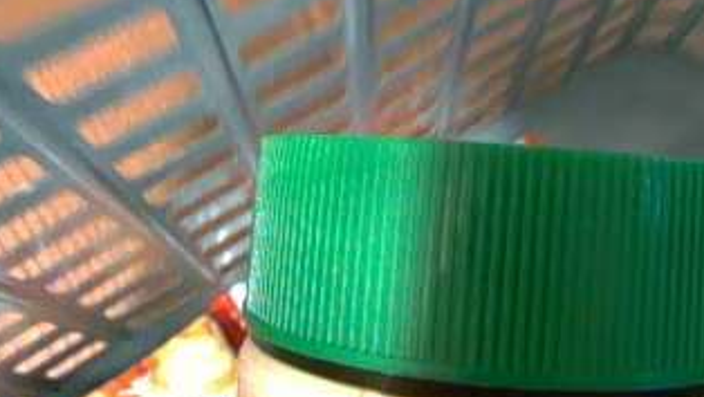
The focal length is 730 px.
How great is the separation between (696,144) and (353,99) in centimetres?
19.4

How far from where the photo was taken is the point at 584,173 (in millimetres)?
65

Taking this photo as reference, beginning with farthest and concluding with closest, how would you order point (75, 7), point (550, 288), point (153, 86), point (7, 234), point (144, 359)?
point (144, 359) > point (7, 234) > point (153, 86) > point (75, 7) > point (550, 288)

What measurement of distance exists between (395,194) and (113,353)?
10.01 inches

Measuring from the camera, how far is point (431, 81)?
0.240 meters

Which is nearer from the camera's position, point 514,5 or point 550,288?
point 550,288

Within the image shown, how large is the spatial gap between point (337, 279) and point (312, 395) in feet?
0.039

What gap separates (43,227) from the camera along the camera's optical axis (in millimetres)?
186

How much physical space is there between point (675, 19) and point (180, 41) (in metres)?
0.250

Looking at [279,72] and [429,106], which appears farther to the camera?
[429,106]

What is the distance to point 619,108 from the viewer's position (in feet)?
1.077

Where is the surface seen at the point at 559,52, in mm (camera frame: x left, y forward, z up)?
(-85, 288, 60)

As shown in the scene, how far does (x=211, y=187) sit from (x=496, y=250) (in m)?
0.161

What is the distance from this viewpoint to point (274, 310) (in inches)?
3.15

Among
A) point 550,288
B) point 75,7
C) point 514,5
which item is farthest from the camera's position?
point 514,5

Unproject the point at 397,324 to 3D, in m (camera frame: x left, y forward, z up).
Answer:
(-0.005, 0.069, -0.012)

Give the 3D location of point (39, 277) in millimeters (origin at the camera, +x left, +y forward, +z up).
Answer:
(79, 207, -20)

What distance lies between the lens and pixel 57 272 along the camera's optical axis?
21.0cm

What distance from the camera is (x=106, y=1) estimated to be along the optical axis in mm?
131

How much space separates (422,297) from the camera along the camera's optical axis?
0.068 meters

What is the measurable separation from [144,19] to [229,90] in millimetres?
39

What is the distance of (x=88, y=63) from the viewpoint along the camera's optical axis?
14.3 cm

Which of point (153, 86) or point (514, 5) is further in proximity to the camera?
point (514, 5)
